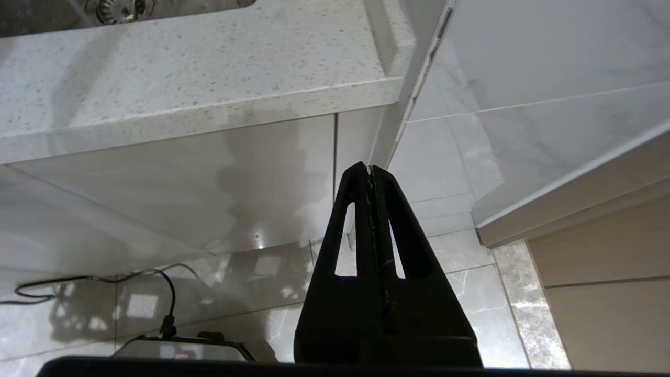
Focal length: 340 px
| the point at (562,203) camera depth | 74 centimeters |
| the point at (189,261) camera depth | 106 centimeters |
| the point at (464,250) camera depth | 109 centimeters |
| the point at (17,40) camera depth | 29 centimeters |
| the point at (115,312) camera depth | 103 centimeters |
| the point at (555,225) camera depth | 81 centimeters |
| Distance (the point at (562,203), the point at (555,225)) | 10 centimeters |
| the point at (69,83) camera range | 28 centimeters |
